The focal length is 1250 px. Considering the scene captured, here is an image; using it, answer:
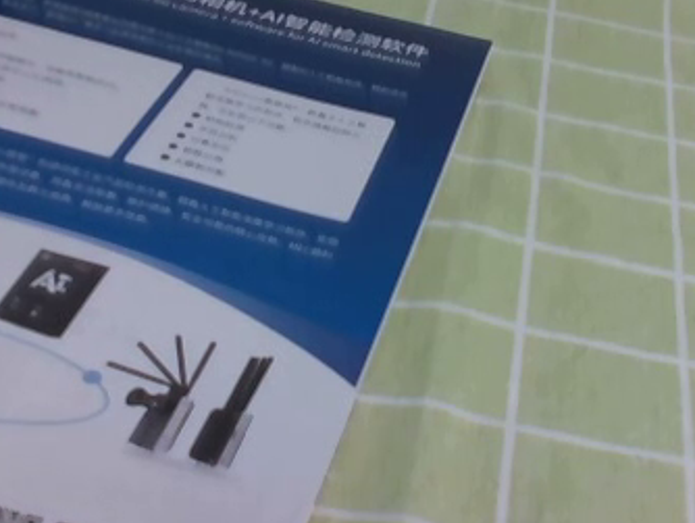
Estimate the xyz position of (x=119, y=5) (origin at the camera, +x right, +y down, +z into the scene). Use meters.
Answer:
(-0.082, -0.093, 0.467)

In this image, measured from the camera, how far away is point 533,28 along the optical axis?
0.499 m

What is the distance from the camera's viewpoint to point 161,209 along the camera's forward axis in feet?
1.237

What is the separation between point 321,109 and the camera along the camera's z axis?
431mm

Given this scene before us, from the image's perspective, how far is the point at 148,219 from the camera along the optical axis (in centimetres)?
37.3

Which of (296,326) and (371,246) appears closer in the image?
(296,326)

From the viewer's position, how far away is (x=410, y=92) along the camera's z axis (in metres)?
0.448

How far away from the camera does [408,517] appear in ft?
0.976

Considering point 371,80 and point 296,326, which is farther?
point 371,80

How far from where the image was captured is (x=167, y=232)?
36.9 centimetres

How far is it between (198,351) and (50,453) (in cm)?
4.9

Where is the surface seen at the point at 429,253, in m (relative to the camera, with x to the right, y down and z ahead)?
(0.025, -0.003, 0.378)

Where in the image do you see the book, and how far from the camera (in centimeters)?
[105, 255], 35.8 centimeters

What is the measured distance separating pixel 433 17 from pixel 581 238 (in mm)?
140

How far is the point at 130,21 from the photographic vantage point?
18.06 inches

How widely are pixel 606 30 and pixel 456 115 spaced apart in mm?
103

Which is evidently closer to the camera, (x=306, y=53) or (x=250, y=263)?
(x=250, y=263)

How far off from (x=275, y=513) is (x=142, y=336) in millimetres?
68
